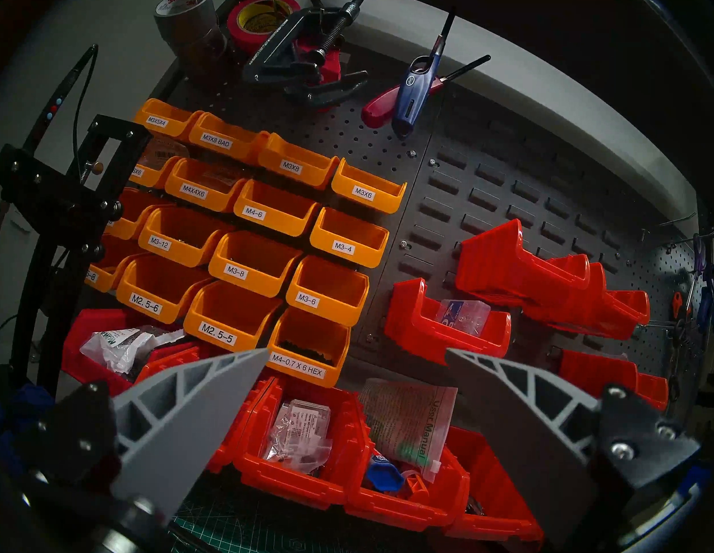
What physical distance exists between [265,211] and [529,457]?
0.338 metres

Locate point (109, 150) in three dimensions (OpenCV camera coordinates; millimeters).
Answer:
(-296, -151, 275)

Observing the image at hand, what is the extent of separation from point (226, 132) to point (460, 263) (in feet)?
1.346

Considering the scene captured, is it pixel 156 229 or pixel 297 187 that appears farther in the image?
pixel 297 187

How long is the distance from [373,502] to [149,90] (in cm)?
69.8

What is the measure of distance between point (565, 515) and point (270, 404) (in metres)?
0.261

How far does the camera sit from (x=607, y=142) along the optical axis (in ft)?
2.097

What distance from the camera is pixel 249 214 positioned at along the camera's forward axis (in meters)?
0.333

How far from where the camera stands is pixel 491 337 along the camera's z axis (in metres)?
0.279

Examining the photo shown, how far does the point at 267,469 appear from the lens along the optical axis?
20.9 cm

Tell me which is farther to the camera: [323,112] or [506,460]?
[323,112]

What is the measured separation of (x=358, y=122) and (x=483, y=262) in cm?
30.4

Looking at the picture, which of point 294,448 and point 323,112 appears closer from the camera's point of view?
point 294,448

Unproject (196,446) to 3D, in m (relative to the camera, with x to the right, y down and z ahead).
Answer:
(-0.046, 0.049, 0.072)

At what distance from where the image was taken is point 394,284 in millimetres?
406

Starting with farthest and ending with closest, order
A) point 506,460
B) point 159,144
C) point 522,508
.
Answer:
point 159,144 > point 522,508 > point 506,460

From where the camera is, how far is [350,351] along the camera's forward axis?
0.409 m

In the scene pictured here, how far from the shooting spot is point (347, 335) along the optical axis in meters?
0.366

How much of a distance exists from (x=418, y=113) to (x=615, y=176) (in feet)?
1.627

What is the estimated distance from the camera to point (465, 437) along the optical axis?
14.49 inches

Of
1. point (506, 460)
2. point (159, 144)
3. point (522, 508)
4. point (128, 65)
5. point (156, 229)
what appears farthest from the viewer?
point (128, 65)

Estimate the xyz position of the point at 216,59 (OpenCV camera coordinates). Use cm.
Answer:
(-22.4, -34.8, 38.4)

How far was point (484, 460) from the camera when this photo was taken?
1.103 feet
